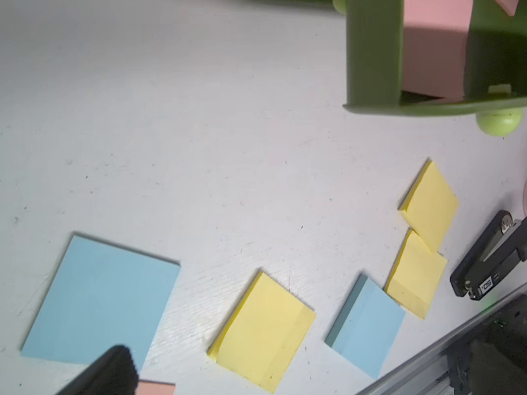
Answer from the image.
Which way — right or left — should the gripper move to line up with the blue note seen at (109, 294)? -> left
Would 26 centimeters of travel straight ahead put the fingertips further forward than the blue note? -> yes
